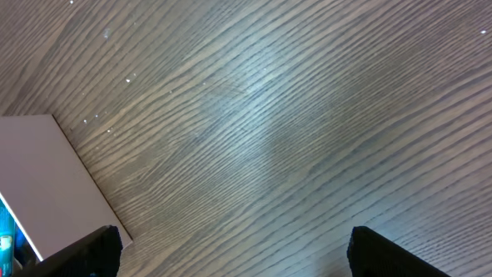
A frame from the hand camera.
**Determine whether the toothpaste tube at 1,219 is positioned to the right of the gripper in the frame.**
Nope.

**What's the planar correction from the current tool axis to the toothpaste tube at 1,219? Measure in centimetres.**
Go 27 centimetres left and 14 centimetres down.

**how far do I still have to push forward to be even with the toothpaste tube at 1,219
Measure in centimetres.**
Around 17 centimetres forward.

